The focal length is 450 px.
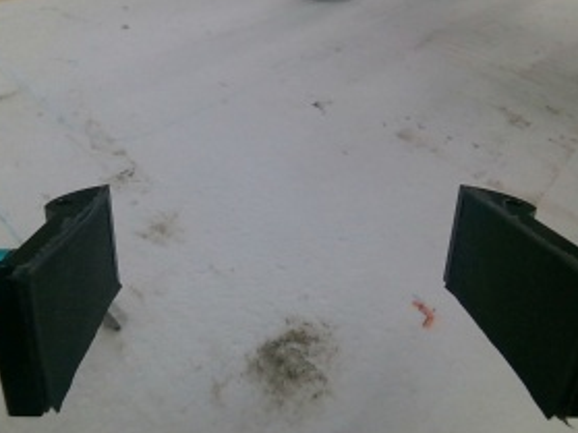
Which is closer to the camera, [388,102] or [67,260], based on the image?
[67,260]

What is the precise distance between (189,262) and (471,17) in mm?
341

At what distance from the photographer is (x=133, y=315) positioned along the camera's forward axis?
155mm

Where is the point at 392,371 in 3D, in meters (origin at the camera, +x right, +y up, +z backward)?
(0.034, -0.052, -0.155)

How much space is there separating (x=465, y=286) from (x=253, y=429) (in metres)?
0.075

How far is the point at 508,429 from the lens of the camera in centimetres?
14.7

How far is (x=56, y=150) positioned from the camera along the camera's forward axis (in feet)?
0.686

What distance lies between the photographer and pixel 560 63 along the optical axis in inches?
13.48

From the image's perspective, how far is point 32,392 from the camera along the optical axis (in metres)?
0.068

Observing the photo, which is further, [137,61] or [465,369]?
[137,61]

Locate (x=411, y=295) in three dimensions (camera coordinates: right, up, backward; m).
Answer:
(0.046, -0.030, -0.178)

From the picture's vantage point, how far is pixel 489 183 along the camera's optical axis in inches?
9.17

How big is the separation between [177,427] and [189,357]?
22 millimetres

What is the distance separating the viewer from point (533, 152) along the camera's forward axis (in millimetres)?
257

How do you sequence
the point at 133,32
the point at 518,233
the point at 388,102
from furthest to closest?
1. the point at 133,32
2. the point at 388,102
3. the point at 518,233

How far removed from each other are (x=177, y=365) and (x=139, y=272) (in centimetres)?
4.1

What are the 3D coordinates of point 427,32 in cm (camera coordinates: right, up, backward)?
(10.6, 14.3, -35.7)

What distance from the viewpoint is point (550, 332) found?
8.0 cm

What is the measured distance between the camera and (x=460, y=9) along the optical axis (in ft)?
1.311

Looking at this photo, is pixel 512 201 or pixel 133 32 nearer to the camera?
pixel 512 201

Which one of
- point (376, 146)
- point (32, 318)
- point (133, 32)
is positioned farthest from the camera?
point (133, 32)

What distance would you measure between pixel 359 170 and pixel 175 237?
0.322ft

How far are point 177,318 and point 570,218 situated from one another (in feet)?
0.606
